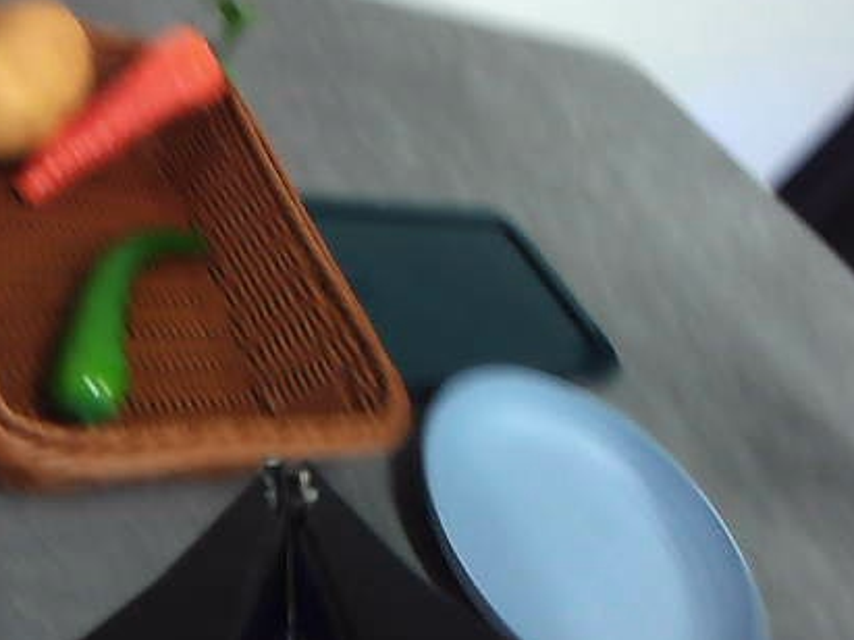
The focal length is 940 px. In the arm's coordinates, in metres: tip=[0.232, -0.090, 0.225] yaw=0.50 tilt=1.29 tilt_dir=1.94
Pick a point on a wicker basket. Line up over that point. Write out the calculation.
Wicker basket: at (3, 429)
Going straight down, the gripper lands: below the picture
Gap right in the picture ≈ -0.037 m
Gap up in the picture ≈ 0.132 m
Picture right, in the arm's axes = (cos(yaw), sin(yaw)) = (cos(0.50), sin(0.50)) = (0.878, 0.479)
Picture up, in the arm's axes = (-sin(yaw), cos(yaw)) = (-0.479, 0.878)
Move = gap right × picture right + gap up × picture up = -0.037 × (0.878, 0.479) + 0.132 × (-0.479, 0.878) = (-0.096, 0.098) m
Target = tip + move = (0.232, -0.090) + (-0.096, 0.098) = (0.136, 0.008) m
Distance to move = √((-0.096)² + 0.098²) = 0.137 m
Already lined up (within 0.02 m)? 0.137 ≥ 0.02, so no
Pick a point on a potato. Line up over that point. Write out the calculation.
Potato: at (11, 69)
Going straight down, the gripper lands: below the picture
Gap right in the picture ≈ -0.086 m
Gap up in the picture ≈ 0.327 m
Picture right, in the arm's axes = (cos(yaw), sin(yaw)) = (cos(0.50), sin(0.50)) = (0.878, 0.479)
Picture up, in the arm's axes = (-sin(yaw), cos(yaw)) = (-0.479, 0.878)
Move = gap right × picture right + gap up × picture up = -0.086 × (0.878, 0.479) + 0.327 × (-0.479, 0.878) = (-0.232, 0.246) m
Target = tip + move = (0.232, -0.090) + (-0.232, 0.246) = (0.000, 0.156) m
Distance to move = √((-0.232)² + 0.246²) = 0.338 m
Already lined up (within 0.02 m)? 0.338 ≥ 0.02, so no
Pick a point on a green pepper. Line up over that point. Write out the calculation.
Green pepper: at (102, 325)
Going straight down, the gripper lands: below the picture
Gap right in the picture ≈ -0.011 m
Gap up in the picture ≈ 0.218 m
Picture right, in the arm's axes = (cos(yaw), sin(yaw)) = (cos(0.50), sin(0.50)) = (0.878, 0.479)
Picture up, in the arm's axes = (-sin(yaw), cos(yaw)) = (-0.479, 0.878)
Move = gap right × picture right + gap up × picture up = -0.011 × (0.878, 0.479) + 0.218 × (-0.479, 0.878) = (-0.114, 0.186) m
Target = tip + move = (0.232, -0.090) + (-0.114, 0.186) = (0.118, 0.096) m
Distance to move = √((-0.114)² + 0.186²) = 0.218 m
Already lined up (within 0.02 m)? 0.218 ≥ 0.02, so no
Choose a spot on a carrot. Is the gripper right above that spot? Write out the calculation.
Carrot: at (119, 115)
Going straight down, the gripper lands: below the picture
Gap right in the picture ≈ -0.032 m
Gap up in the picture ≈ 0.365 m
Picture right, in the arm's axes = (cos(yaw), sin(yaw)) = (cos(0.50), sin(0.50)) = (0.878, 0.479)
Picture up, in the arm's axes = (-sin(yaw), cos(yaw)) = (-0.479, 0.878)
Move = gap right × picture right + gap up × picture up = -0.032 × (0.878, 0.479) + 0.365 × (-0.479, 0.878) = (-0.203, 0.305) m
Target = tip + move = (0.232, -0.090) + (-0.203, 0.305) = (0.029, 0.215) m
Distance to move = √((-0.203)² + 0.305²) = 0.366 m
Lined up (within 0.02 m)? 0.366 ≥ 0.02, so no
